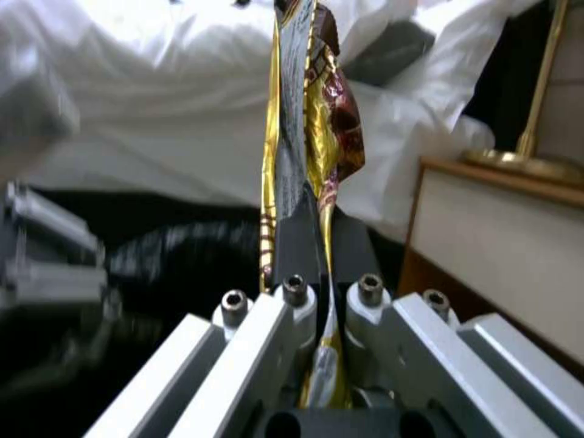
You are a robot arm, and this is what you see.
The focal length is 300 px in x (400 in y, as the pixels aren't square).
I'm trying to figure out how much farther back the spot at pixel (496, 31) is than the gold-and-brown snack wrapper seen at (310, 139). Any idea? 59 cm.
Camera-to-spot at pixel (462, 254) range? 54 cm.
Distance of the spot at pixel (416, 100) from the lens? 65 cm.
